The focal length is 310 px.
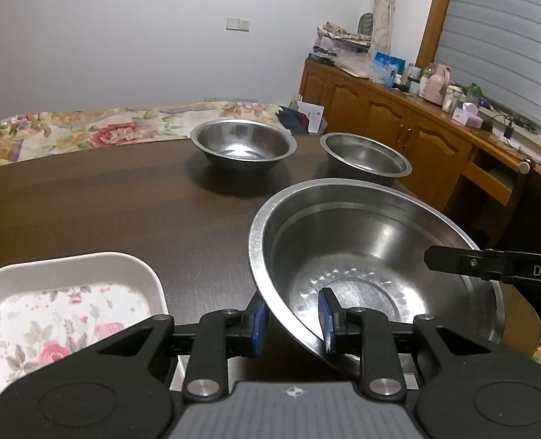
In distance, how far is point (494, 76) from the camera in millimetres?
1253

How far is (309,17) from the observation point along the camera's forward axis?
6.339 ft

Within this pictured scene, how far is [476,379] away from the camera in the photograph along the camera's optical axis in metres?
0.052

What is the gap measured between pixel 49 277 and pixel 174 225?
130 millimetres

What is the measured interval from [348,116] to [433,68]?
0.627m

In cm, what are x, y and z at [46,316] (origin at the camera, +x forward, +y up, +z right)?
(15.9, -6.2, -15.1)

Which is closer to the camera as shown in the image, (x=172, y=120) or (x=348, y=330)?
(x=348, y=330)

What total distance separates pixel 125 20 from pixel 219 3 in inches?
24.58

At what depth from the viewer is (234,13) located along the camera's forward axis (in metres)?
1.743

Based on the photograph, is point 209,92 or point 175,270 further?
point 209,92

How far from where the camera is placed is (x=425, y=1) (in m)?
1.460

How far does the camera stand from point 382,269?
0.231 meters

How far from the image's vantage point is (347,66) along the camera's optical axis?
5.762 ft

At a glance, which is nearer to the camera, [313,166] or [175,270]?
[175,270]

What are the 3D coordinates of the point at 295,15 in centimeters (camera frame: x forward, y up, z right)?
(189.6, 148.0, 15.1)

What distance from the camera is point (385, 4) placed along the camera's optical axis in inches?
65.18

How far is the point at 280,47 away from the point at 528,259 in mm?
2285

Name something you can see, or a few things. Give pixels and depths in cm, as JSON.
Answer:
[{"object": "white floral dish", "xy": [61, 302], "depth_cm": 17.2}, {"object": "dark wooden table", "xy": [86, 203], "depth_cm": 28.3}, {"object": "open drawer", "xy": [497, 182], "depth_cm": 99.1}, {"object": "large steel bowl", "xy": [376, 253], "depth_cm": 23.6}, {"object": "floral cover", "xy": [107, 128], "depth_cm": 108.4}]
